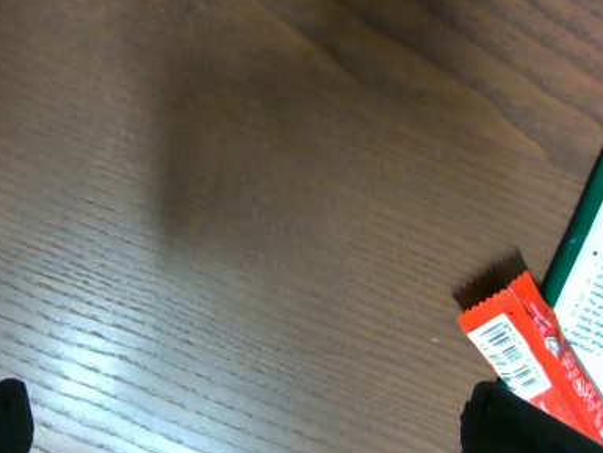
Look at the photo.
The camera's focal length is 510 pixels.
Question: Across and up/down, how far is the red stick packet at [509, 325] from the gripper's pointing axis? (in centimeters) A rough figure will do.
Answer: 10 centimeters to the right / 4 centimeters down

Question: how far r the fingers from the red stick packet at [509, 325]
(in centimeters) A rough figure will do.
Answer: 14 centimeters

